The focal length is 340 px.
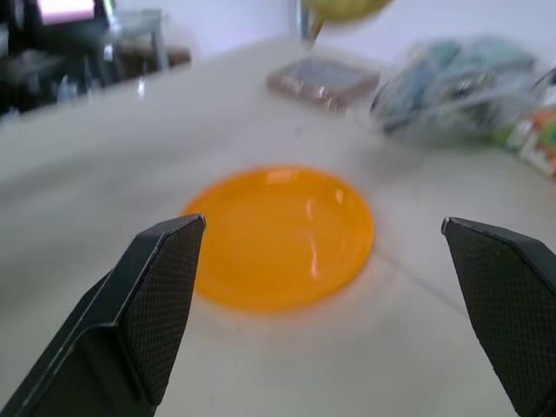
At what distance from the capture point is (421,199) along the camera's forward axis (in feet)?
1.275

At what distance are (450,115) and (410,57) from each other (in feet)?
0.464

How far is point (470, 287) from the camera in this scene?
0.290 ft

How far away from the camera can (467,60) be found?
0.451 meters

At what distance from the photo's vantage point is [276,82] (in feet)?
2.141

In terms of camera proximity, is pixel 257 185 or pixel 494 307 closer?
pixel 494 307

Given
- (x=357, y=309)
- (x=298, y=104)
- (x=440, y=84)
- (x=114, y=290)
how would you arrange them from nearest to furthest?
(x=114, y=290) → (x=357, y=309) → (x=440, y=84) → (x=298, y=104)

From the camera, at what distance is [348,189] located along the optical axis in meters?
0.381

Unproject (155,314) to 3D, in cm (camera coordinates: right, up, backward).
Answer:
(-2.4, -2.1, -6.8)

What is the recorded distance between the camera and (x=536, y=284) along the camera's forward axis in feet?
0.214

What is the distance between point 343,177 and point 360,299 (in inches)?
7.16

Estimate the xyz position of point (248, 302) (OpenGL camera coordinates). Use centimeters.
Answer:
(-2.1, -7.9, -28.7)

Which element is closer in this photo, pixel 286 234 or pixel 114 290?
pixel 114 290

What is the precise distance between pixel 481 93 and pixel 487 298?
402 millimetres

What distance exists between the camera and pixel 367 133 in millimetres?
509

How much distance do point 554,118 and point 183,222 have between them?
0.450m

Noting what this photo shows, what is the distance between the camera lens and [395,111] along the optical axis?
17.10 inches

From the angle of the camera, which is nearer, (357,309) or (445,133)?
(357,309)

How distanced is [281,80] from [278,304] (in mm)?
492

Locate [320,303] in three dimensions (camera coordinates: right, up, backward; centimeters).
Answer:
(4.0, -8.2, -29.3)

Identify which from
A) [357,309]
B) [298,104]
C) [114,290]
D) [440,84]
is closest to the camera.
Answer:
[114,290]

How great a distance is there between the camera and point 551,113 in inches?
14.96

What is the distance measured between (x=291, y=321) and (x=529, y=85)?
419 mm
